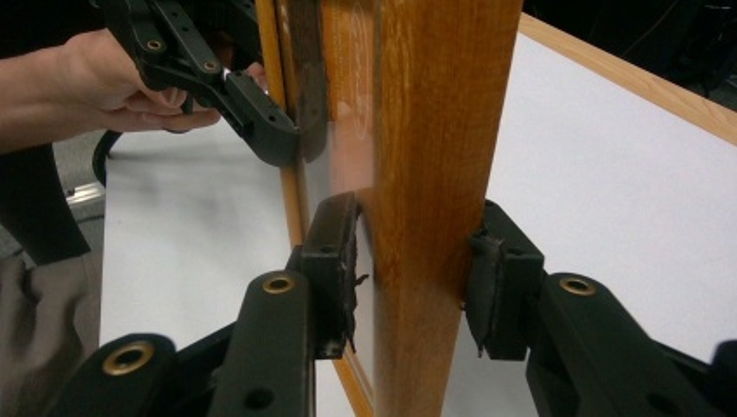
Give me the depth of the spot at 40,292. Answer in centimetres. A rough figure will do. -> It's roughly 31 centimetres from the lens.
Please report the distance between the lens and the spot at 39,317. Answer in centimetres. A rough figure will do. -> Around 29 centimetres.
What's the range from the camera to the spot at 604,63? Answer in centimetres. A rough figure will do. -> Its depth is about 47 centimetres.
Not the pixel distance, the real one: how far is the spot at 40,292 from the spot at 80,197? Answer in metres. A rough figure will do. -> It's about 1.09 metres.
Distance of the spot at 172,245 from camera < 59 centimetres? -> Yep.
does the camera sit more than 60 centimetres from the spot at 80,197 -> Yep.
